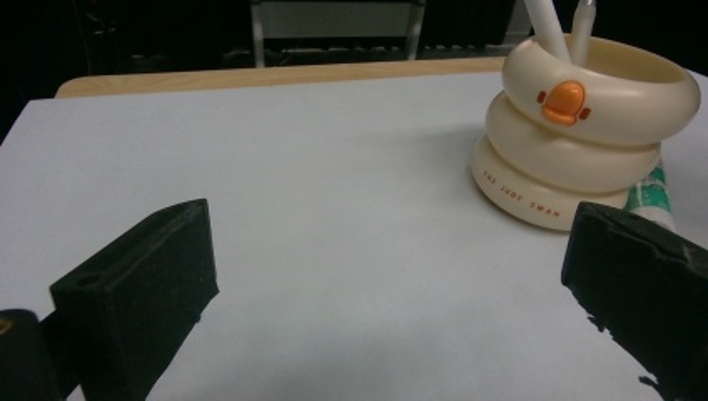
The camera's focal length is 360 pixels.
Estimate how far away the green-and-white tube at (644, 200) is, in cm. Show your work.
Physical size: about 2.8 cm
Edge pixels: (627, 203), (668, 196)
Size in pixels = sqrt((668 - 627)^2 + (203 - 196)^2) = 42 px
Distance = focal length * physical size / size in pixels = 360 * 2.8 / 42 = 24.0 cm
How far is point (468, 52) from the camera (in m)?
2.412
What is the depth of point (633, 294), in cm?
7.3
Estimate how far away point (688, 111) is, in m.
0.182
